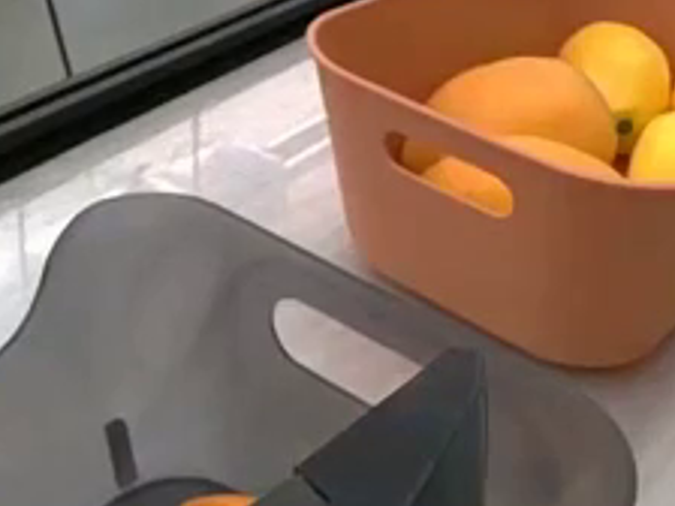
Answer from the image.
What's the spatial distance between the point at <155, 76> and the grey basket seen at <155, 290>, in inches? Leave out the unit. 9.0
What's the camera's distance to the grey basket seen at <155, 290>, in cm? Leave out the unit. 24.0
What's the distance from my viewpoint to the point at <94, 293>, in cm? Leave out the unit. 23.6
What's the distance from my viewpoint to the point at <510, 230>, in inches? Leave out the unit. 10.7
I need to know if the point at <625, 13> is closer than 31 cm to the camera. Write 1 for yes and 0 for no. 0
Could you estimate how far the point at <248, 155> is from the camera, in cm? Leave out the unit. 41.3
